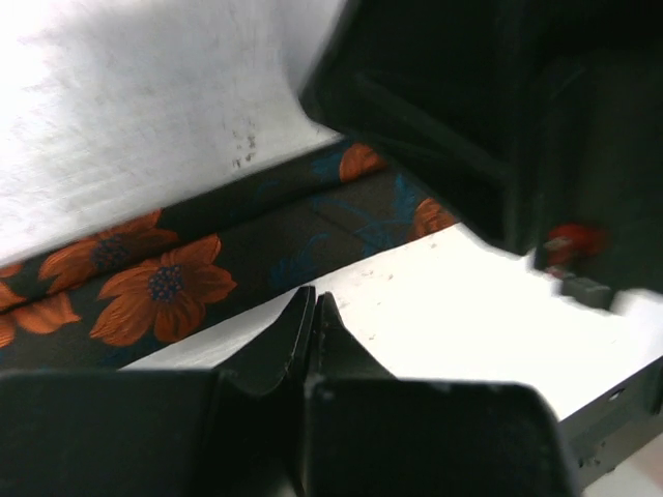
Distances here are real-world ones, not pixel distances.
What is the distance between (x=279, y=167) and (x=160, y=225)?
0.043 meters

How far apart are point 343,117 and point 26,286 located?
0.339ft

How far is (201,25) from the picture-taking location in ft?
0.369

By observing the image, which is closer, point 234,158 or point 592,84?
point 592,84

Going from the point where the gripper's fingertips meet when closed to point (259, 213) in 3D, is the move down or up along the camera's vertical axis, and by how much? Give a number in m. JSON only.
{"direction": "up", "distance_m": 0.030}

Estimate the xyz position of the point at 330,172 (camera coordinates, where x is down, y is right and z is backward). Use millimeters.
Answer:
(-28, 1, -142)

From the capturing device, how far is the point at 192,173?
0.417ft

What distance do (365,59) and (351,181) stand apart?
0.059 m

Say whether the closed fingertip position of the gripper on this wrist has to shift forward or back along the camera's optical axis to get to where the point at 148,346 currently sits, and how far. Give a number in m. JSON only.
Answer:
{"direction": "back", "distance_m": 0.019}

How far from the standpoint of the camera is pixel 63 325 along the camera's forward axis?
4.66 inches

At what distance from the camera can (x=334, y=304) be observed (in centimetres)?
12.7

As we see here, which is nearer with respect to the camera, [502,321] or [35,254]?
[35,254]

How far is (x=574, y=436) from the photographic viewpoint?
1.084 feet

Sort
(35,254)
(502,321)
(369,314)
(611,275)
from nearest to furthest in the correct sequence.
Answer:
(611,275), (35,254), (369,314), (502,321)

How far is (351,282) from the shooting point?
17.0cm

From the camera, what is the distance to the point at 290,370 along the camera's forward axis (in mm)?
77

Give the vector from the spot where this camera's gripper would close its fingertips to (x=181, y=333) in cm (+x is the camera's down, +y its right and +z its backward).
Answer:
(1.0, -4.4, 1.5)

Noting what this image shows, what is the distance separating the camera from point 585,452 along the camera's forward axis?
353 mm

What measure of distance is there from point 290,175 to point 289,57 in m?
0.037

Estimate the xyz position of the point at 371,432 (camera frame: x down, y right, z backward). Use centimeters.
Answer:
(1.3, 0.3, -3.0)

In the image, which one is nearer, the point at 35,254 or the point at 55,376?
the point at 55,376

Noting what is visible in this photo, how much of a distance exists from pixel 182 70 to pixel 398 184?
7.9 cm

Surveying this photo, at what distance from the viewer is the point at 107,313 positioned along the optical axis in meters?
0.122

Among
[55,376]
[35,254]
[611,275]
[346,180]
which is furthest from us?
[346,180]

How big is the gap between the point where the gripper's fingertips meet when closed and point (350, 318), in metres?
0.034

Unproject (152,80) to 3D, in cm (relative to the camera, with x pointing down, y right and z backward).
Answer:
(-4.8, -4.9, -11.3)

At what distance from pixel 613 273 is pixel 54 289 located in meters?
0.137
